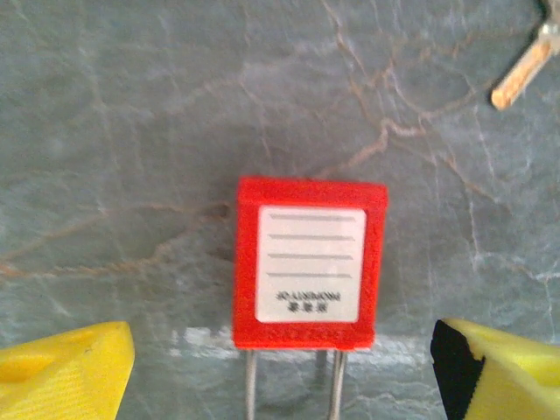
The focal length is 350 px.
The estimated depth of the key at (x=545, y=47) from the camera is 105 mm.
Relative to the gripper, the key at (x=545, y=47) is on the right.
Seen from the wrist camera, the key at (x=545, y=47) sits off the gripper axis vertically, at 71 mm up.
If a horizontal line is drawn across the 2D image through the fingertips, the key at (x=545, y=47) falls above it.
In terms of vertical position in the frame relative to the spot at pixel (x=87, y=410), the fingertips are further up.
